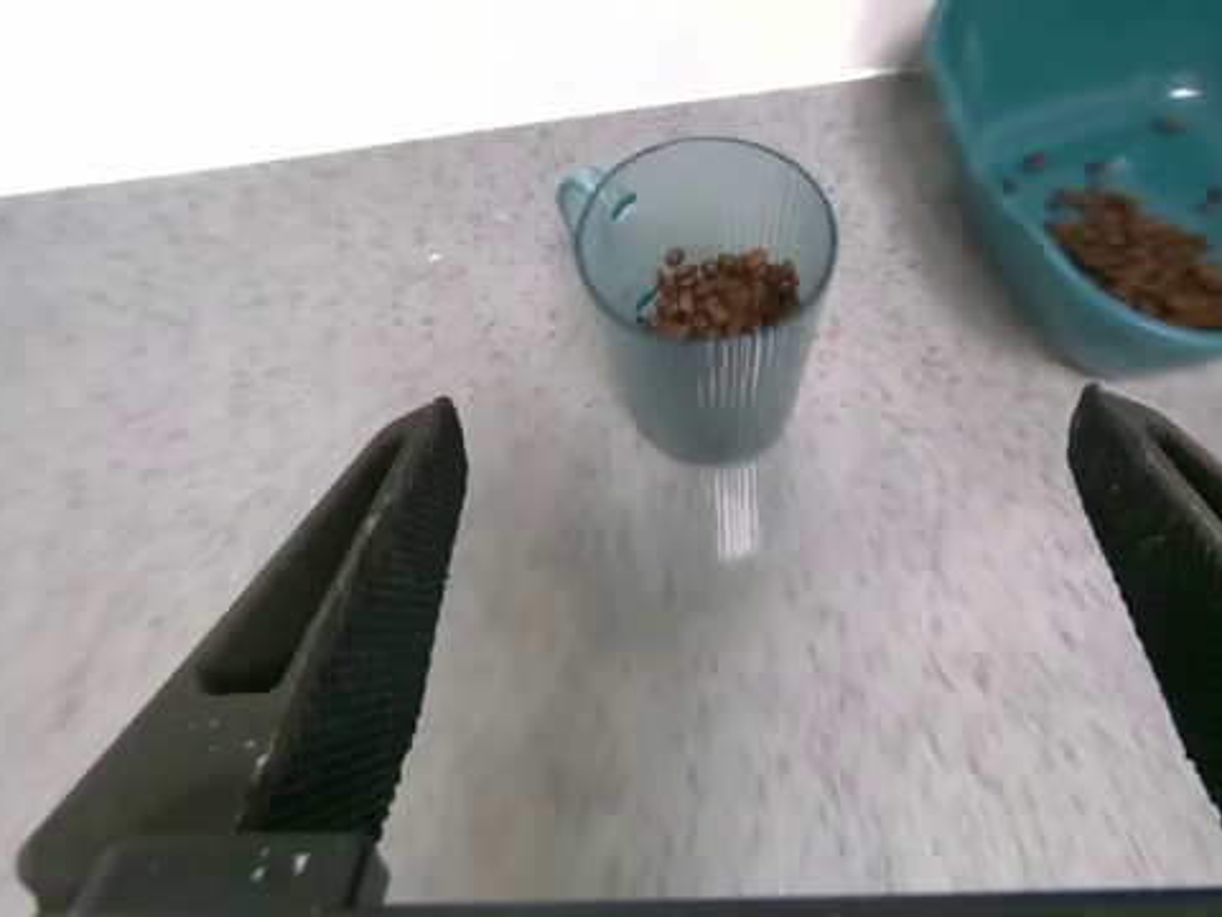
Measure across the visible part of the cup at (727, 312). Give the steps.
Actual span ≈ 12.2 cm
Edge pixels: (674, 140), (769, 444)
Span in pixels = √((769 − 674)² + (444 − 140)²) = 318 px
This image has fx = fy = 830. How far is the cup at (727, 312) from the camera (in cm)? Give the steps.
Depth = focal length × actual span ÷ span in pixels = 830 × 12.2 ÷ 318 = 31.8 cm
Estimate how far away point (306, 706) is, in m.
0.073
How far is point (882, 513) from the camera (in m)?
0.336
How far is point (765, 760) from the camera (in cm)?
29.8
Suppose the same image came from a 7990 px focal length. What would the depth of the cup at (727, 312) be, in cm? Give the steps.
Depth = focal length × actual span ÷ span in pixels = 7990 × 12.2 ÷ 318 = 306.5 cm
